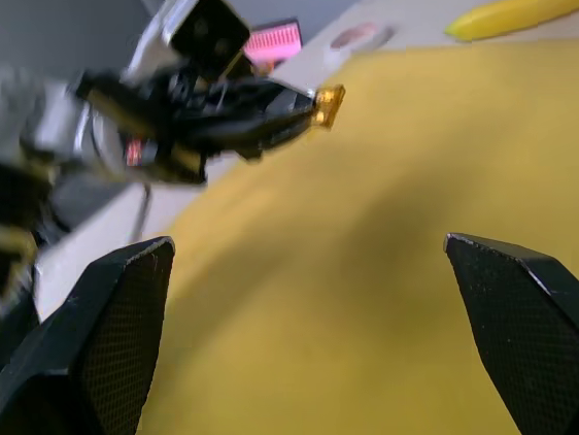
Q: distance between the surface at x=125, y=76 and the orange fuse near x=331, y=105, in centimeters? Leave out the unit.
12.5
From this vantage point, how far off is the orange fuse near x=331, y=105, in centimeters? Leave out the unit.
17.0
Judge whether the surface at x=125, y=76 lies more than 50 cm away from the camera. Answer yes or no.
no
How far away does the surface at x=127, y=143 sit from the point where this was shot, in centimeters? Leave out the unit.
21.6
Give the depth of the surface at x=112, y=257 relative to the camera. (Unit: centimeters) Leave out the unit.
7.8
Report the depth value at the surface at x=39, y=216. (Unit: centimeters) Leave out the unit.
28.2
